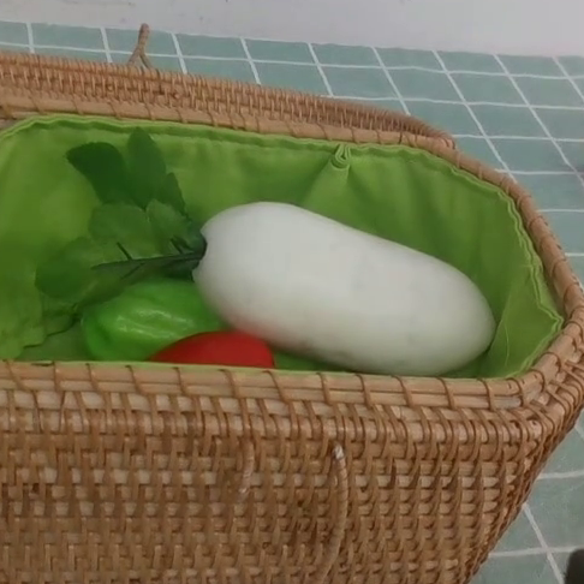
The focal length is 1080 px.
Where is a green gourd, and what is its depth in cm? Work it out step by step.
Location: (142, 317)
Opposite edges: (84, 343), (202, 299)
Apparent size = sqrt((202 - 84)^2 + (343 - 299)^2) = 126 px
True size ≈ 4.9 cm
Distance from the camera = focal length * true size / apparent size = 1080 * 4.9 / 126 = 42.0 cm
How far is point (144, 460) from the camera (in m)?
0.333
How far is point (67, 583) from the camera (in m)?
0.374
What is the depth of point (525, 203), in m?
0.432
